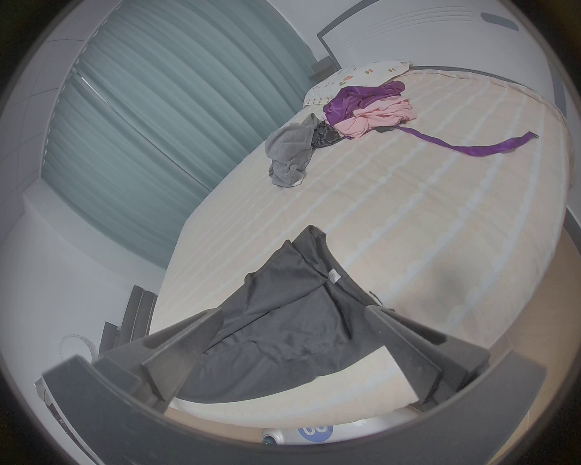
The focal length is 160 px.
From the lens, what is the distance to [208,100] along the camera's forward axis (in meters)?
1.031

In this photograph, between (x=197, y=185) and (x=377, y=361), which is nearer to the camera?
(x=377, y=361)

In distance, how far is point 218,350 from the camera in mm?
269

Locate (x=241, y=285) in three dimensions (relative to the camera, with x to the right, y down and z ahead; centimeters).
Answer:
(-11.6, 12.3, 35.2)

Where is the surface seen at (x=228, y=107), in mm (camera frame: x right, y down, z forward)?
(-559, -1130, 1118)

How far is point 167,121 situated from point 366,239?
180.6 centimetres

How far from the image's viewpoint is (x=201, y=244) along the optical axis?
67.6cm

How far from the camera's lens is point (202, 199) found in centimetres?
161.8

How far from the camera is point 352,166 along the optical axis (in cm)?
34.0

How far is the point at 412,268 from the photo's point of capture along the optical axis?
166 millimetres

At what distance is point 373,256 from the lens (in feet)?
0.686

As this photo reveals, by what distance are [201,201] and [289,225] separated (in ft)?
5.407

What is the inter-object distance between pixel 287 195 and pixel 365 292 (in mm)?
328

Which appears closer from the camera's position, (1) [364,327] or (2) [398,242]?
(1) [364,327]

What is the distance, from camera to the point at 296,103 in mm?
1238

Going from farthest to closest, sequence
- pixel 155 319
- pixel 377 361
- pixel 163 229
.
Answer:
pixel 163 229 > pixel 155 319 > pixel 377 361

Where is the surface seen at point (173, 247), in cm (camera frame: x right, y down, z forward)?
(-163.8, 20.6, 189.5)

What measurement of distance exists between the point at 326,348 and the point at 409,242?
17.8 centimetres

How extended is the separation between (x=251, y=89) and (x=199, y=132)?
61.4 centimetres

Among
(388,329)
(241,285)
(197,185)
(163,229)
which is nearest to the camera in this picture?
(388,329)

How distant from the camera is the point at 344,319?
0.588ft

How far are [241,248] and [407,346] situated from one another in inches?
16.85

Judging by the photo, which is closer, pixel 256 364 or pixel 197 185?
pixel 256 364
